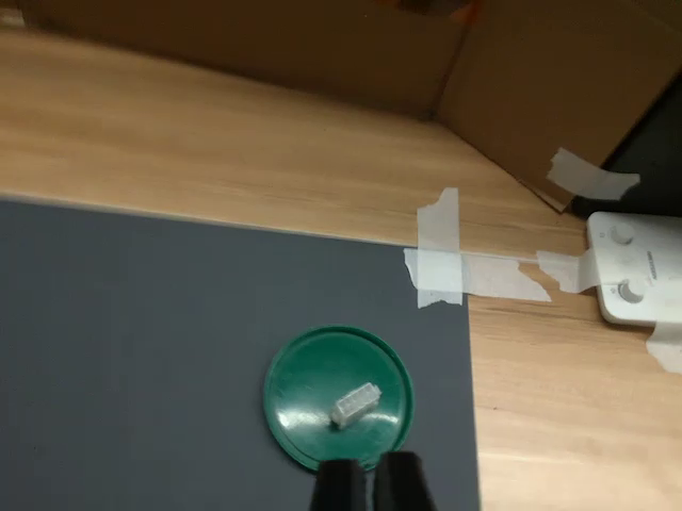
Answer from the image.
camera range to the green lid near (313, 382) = 38 centimetres
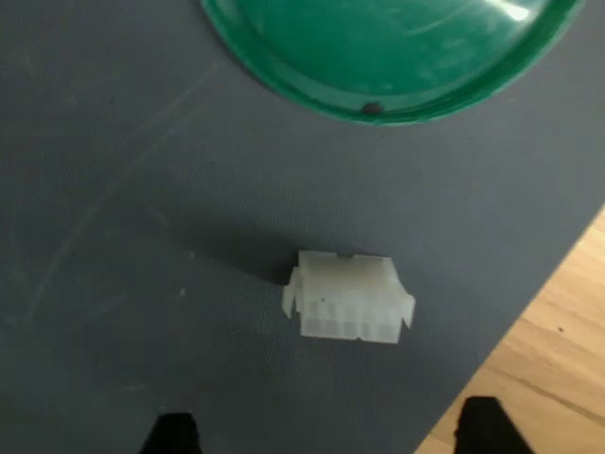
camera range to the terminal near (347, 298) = 13 centimetres
